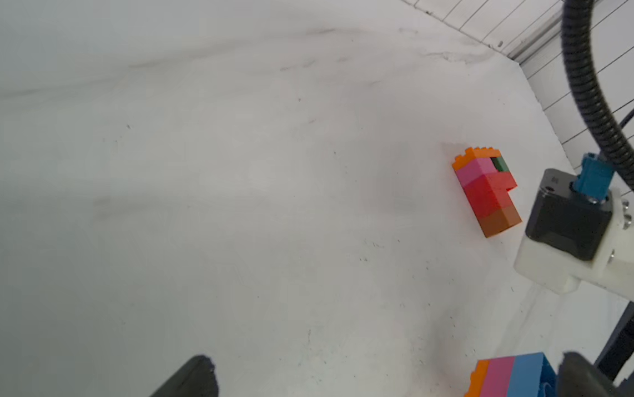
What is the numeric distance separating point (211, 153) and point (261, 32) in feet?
0.448

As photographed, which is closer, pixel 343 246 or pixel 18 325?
pixel 18 325

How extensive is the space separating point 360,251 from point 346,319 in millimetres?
51

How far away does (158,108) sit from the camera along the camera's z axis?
0.252 metres

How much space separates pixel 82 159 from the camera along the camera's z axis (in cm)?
21.8

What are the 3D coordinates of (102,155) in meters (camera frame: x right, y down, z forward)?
(-0.113, -0.023, 0.223)

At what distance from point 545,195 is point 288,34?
0.907 feet

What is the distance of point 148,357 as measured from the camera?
0.646 feet

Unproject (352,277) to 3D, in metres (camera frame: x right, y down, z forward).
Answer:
(0.028, 0.053, 0.276)

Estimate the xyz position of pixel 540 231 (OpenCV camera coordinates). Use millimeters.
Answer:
(106, 15, 165)

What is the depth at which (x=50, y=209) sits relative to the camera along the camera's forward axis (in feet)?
0.660

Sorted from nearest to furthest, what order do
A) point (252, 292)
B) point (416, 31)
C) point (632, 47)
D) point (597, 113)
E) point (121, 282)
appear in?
1. point (597, 113)
2. point (121, 282)
3. point (252, 292)
4. point (416, 31)
5. point (632, 47)

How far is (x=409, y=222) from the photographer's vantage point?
0.332 meters

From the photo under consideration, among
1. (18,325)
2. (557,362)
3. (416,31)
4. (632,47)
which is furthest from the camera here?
(632,47)

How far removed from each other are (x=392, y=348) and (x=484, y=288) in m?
0.137

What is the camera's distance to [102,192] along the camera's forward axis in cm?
21.6

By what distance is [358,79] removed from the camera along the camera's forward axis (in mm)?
387

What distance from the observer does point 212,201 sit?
0.244 metres

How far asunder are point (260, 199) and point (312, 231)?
0.139 ft

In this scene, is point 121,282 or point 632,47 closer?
point 121,282

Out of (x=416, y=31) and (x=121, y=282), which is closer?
(x=121, y=282)

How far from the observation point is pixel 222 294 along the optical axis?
0.225 metres

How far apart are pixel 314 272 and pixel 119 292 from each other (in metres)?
0.110
